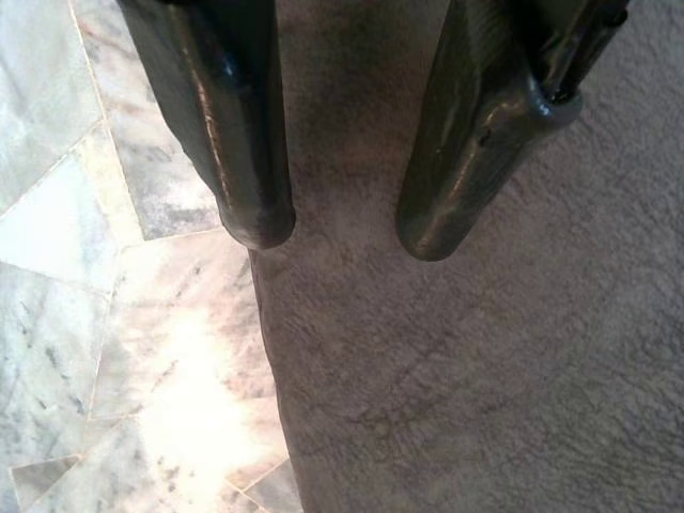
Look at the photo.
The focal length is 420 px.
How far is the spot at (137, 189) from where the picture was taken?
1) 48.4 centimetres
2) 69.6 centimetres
2) 69.6 centimetres
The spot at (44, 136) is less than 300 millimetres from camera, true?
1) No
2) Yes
1) No
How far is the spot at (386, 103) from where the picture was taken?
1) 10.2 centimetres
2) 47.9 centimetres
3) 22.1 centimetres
1) 10.2 centimetres
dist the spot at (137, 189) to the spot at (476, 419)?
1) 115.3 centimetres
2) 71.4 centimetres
2) 71.4 centimetres
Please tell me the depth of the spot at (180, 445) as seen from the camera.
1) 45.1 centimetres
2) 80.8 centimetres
2) 80.8 centimetres
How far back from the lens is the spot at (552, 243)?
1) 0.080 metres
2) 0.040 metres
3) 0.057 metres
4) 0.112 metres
4) 0.112 metres
